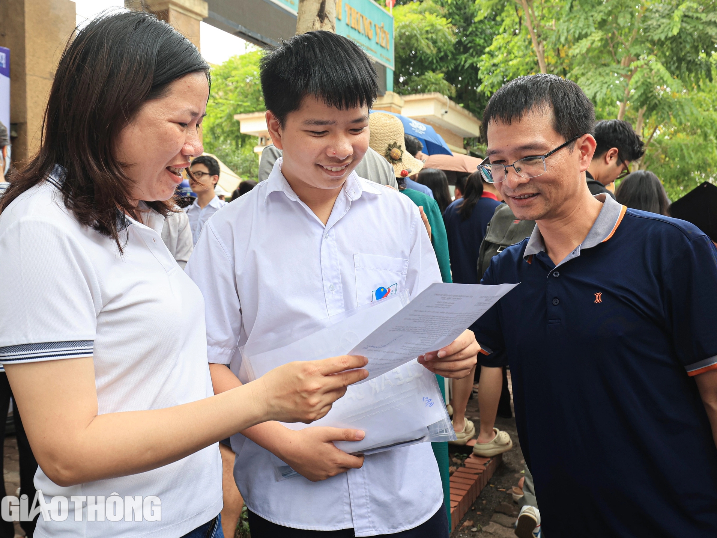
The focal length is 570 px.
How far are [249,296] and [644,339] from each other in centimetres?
107

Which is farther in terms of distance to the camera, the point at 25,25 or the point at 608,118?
the point at 608,118

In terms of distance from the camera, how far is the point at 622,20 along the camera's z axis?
30.4 ft

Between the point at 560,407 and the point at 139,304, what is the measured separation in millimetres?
1171

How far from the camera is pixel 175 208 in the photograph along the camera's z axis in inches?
63.6

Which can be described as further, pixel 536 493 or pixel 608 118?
pixel 608 118

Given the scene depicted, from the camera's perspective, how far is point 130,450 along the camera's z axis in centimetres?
104

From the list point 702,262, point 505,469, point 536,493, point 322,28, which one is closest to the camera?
point 702,262

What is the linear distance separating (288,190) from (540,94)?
0.81m

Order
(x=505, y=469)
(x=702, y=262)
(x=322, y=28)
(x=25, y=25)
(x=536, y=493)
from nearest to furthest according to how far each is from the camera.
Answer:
(x=702, y=262)
(x=536, y=493)
(x=322, y=28)
(x=505, y=469)
(x=25, y=25)

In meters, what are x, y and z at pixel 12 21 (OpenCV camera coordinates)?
(-3.32, -2.37, 5.42)

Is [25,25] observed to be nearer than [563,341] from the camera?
No

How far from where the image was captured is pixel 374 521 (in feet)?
4.91

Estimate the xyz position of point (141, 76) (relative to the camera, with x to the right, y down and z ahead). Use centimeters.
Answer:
(-45, -40, 117)

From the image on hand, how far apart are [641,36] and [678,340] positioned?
10.1m

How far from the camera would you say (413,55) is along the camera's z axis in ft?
63.9

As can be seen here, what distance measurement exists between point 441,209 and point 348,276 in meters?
4.60

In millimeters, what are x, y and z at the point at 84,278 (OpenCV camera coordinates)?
(-504, 17, 1040)

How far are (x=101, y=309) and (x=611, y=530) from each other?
141 centimetres

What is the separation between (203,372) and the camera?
1348mm

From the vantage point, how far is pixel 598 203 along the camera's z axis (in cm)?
175

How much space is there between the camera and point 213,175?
5866 millimetres

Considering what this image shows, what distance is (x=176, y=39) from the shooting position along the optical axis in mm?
1270
